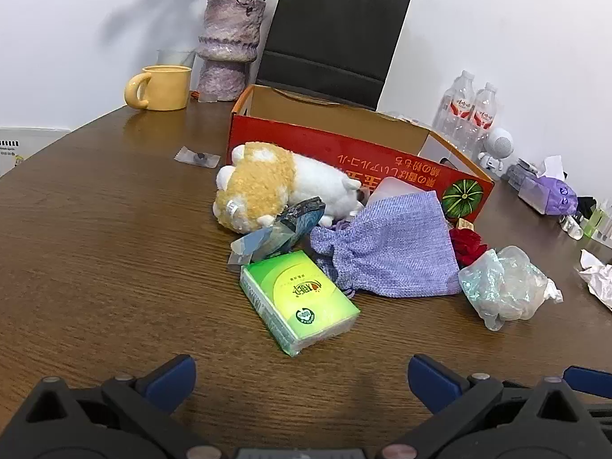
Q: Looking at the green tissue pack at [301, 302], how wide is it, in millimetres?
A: 52 mm
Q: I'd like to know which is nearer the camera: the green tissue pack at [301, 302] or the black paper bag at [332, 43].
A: the green tissue pack
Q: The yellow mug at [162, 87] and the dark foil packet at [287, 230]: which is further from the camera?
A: the yellow mug
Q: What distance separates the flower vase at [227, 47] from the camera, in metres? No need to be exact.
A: 0.55 m
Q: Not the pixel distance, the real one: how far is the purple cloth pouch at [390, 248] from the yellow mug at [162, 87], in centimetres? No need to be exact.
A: 49 cm
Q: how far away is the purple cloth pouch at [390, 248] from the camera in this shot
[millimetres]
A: 269 mm
